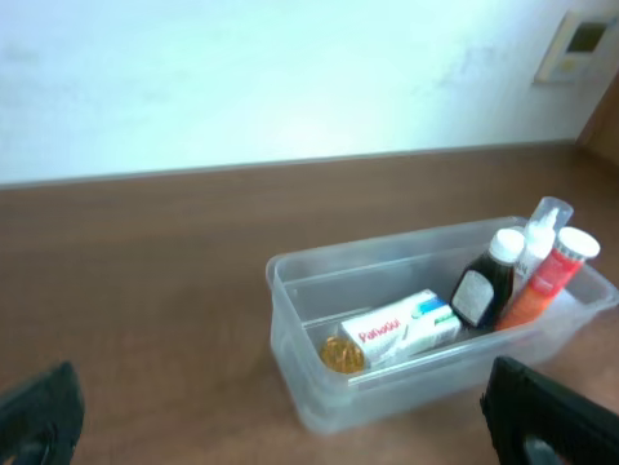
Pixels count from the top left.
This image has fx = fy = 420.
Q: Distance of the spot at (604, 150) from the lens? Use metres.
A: 0.99 metres
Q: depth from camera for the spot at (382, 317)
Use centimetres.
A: 42 centimetres
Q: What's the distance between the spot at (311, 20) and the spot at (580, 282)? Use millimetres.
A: 467 millimetres
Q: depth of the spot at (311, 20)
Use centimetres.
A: 59 centimetres
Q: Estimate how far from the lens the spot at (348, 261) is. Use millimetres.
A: 397 millimetres
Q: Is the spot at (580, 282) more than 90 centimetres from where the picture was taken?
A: no
